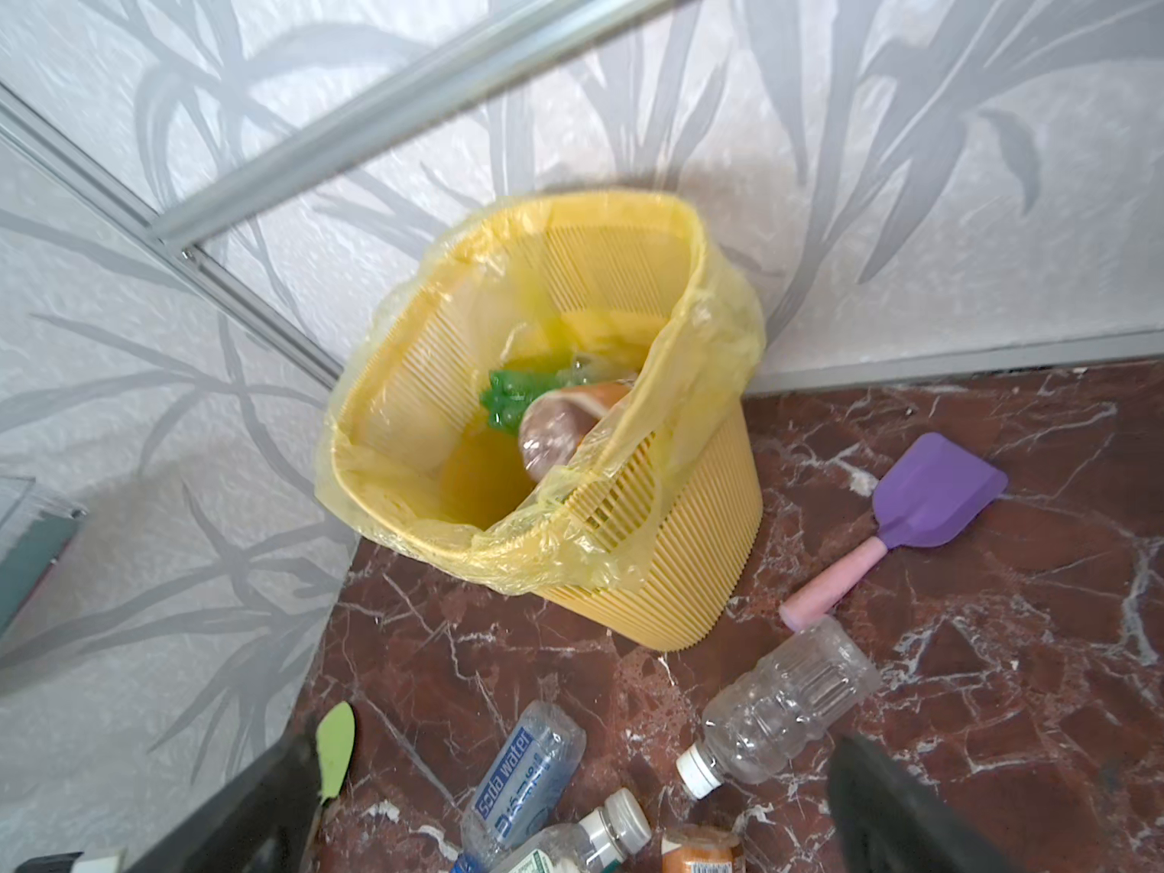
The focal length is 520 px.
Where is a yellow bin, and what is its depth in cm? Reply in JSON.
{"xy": [598, 272], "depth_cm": 41.3}
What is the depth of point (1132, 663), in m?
0.345
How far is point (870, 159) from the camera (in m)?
0.388
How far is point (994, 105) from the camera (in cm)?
34.1
